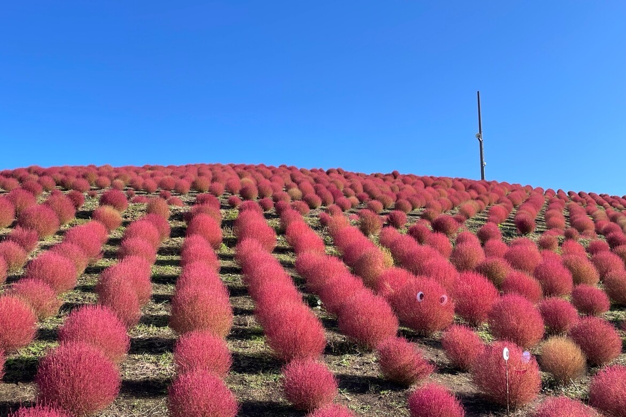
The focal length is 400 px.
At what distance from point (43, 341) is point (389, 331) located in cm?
398

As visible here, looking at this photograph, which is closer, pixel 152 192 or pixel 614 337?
pixel 614 337

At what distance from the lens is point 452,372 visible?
4.45 m

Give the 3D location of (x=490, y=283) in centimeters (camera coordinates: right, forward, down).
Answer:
(272, 612, 115)

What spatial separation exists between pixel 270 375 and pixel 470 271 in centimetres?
454

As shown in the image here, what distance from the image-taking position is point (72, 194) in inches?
393

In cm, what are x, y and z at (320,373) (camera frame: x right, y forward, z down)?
(6, 355, 147)

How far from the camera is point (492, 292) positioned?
5867 millimetres

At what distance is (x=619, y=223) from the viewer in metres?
13.7

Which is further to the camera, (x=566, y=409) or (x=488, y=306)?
(x=488, y=306)

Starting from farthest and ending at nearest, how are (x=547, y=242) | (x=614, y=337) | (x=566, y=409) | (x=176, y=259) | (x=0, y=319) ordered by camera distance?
1. (x=547, y=242)
2. (x=176, y=259)
3. (x=614, y=337)
4. (x=0, y=319)
5. (x=566, y=409)

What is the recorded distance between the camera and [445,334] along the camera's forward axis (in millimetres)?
4703

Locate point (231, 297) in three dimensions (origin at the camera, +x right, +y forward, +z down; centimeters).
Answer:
(-129, 634, 142)

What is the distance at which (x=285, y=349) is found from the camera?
14.1ft

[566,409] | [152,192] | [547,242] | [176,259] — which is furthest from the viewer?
[152,192]

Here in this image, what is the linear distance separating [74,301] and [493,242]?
8.62m

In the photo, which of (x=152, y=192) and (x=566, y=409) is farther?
(x=152, y=192)

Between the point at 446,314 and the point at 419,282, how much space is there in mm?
540

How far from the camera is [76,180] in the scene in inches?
470

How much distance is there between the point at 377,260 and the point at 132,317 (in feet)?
13.0

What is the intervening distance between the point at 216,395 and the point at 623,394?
11.3 feet

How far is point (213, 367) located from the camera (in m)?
3.78

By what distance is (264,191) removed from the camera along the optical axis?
506 inches
